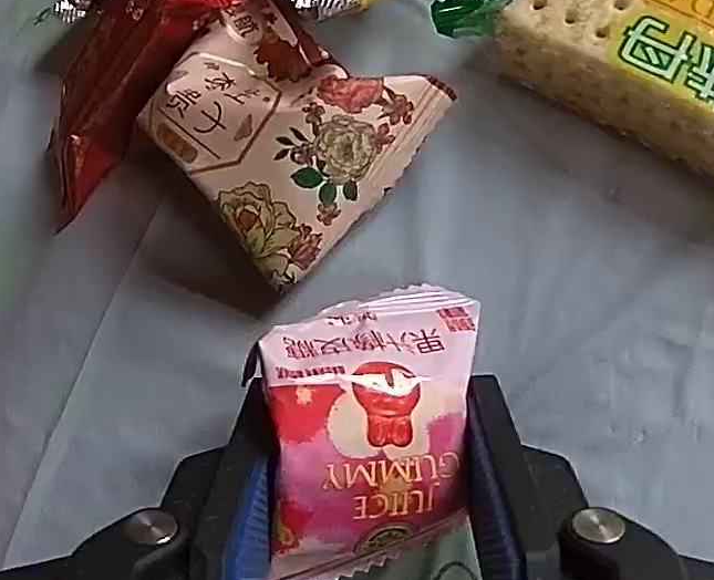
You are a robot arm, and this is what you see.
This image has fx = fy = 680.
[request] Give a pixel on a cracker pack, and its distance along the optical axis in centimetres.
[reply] (690, 73), 11.8 centimetres
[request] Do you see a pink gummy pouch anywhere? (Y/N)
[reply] Y
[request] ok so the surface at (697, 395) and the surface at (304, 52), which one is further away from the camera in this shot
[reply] the surface at (304, 52)
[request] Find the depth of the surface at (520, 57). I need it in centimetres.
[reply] 13.7 centimetres
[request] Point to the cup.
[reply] not in the image
